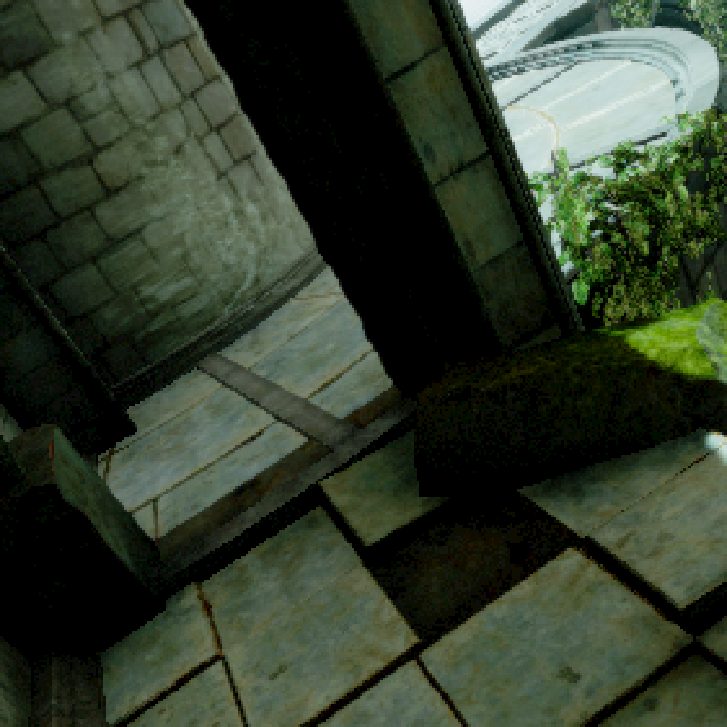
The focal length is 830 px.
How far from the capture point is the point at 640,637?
8.77 feet

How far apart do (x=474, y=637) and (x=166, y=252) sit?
6.26 metres

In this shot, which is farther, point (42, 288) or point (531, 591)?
point (42, 288)

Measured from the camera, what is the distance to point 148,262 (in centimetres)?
847

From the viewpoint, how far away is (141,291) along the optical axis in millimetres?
8483

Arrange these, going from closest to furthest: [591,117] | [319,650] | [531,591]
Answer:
[531,591] → [319,650] → [591,117]

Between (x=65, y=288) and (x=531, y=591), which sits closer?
(x=531, y=591)

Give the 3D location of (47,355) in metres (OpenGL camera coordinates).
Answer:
(-2.64, -0.02, -7.42)

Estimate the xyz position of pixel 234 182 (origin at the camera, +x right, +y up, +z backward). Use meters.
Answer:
(-1.26, 1.72, -8.99)

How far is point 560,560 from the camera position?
10.6ft

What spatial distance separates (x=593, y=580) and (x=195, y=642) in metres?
2.02

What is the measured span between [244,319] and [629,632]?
6.54 meters

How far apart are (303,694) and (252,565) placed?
1275mm

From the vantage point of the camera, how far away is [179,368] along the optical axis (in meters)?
8.47

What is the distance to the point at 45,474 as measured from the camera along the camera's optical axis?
424cm

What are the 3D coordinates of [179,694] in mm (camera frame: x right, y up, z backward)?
(-846, -1547, -3699)

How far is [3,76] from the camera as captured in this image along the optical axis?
7.83m

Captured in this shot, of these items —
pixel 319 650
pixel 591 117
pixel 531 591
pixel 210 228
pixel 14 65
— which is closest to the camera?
pixel 531 591

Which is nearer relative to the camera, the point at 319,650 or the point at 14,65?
the point at 319,650

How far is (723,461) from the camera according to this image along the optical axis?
326 cm

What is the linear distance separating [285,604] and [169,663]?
24.7 inches

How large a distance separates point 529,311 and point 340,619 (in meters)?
2.10

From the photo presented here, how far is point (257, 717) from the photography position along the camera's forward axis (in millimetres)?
3257
